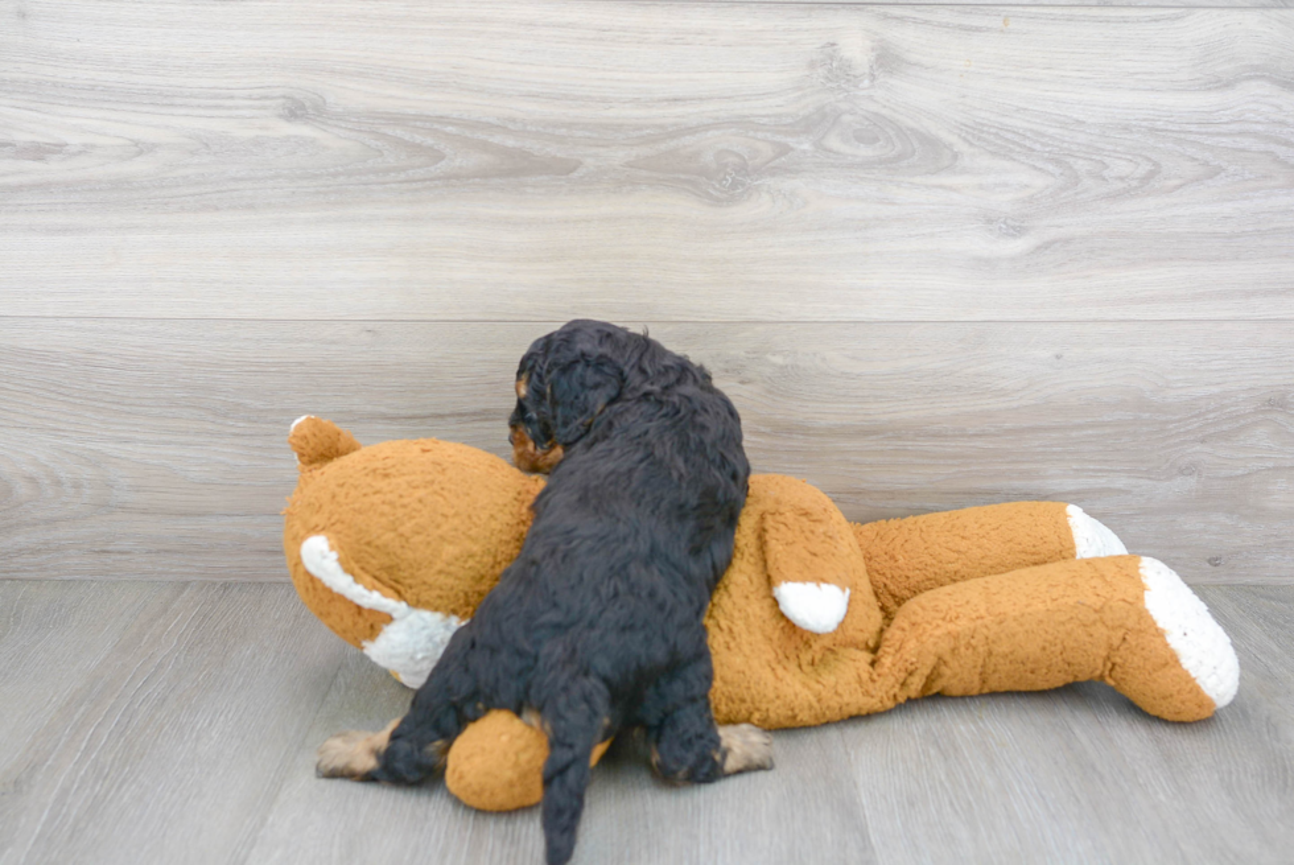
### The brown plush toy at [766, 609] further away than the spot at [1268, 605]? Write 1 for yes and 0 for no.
0

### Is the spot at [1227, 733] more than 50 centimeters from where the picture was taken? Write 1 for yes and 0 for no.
1

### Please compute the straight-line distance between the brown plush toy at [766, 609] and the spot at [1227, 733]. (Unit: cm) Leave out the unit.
34.6

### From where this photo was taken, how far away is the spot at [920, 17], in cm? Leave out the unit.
99.0

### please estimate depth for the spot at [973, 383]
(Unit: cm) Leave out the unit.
106.3

